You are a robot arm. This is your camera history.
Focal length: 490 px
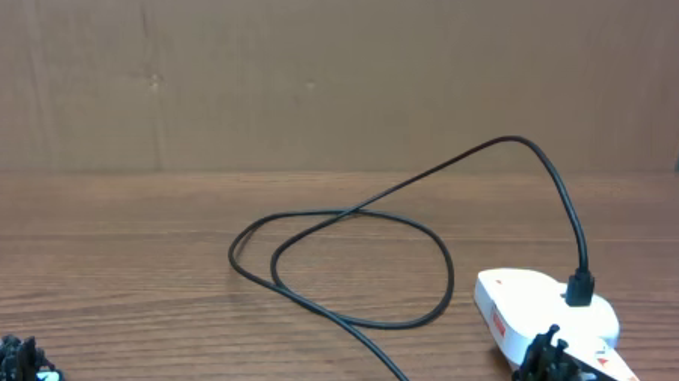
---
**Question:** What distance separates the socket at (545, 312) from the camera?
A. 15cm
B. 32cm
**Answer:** B

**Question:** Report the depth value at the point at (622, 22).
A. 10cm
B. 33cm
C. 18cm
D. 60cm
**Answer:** D

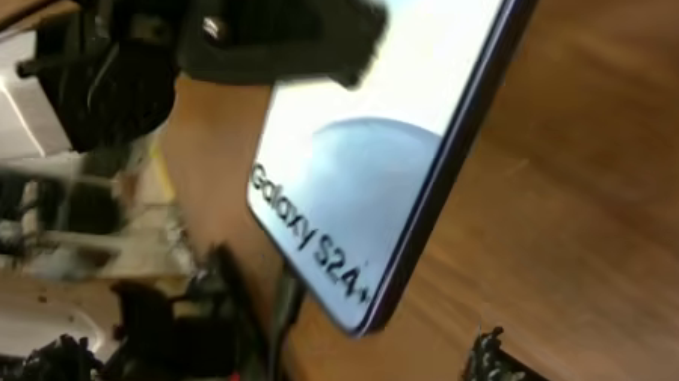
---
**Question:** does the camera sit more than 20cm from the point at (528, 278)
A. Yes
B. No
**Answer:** A

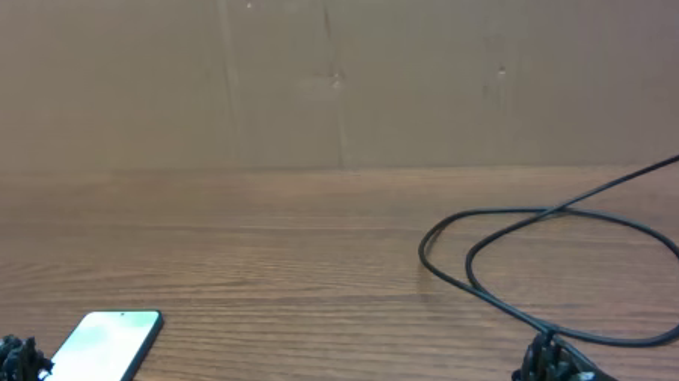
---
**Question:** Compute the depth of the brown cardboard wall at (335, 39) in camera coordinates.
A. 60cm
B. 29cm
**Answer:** A

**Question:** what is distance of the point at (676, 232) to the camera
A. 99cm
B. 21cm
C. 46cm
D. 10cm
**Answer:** C

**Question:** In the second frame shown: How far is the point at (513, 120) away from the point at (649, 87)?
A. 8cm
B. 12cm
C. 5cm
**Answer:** A

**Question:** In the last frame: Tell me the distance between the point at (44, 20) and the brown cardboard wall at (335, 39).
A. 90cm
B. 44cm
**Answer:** B

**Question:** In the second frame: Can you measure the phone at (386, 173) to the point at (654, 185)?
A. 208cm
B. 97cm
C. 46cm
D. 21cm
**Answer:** D

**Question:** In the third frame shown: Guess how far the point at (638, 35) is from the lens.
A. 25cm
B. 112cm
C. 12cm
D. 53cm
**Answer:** D

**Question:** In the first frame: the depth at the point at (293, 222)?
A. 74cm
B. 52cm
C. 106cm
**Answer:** B

